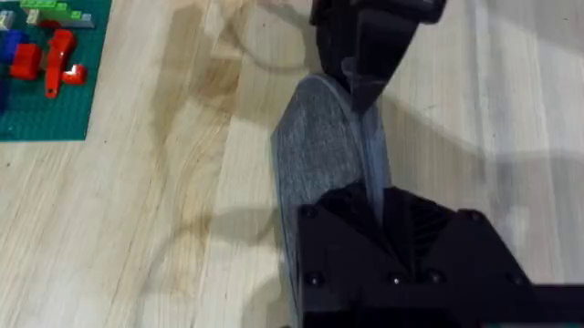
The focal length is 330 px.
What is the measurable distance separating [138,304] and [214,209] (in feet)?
0.31

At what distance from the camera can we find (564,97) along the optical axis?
30.3 centimetres

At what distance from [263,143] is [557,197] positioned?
0.25 meters

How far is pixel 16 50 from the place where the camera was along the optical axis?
304mm

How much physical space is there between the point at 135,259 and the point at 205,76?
0.577ft

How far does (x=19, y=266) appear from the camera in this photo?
0.27 m

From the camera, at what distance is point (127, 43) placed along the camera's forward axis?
13.16 inches

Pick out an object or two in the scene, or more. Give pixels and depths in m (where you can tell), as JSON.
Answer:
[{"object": "blue brick", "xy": [7, 46]}, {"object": "green plate", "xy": [68, 114], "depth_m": 0.309}]

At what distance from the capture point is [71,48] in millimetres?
324

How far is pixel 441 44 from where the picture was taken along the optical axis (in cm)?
32.4

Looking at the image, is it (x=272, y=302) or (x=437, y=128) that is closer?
(x=272, y=302)

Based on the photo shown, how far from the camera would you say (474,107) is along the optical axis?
0.30 m

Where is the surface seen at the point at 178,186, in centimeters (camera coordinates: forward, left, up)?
(28.7, 9.6, -1.6)

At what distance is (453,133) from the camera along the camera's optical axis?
29.6 centimetres

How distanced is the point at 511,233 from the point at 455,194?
0.05m

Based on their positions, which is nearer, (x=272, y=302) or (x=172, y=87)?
(x=272, y=302)

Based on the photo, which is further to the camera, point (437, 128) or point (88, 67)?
point (88, 67)

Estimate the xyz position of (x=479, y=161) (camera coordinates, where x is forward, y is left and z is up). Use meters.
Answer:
(0.287, -0.164, 0.005)
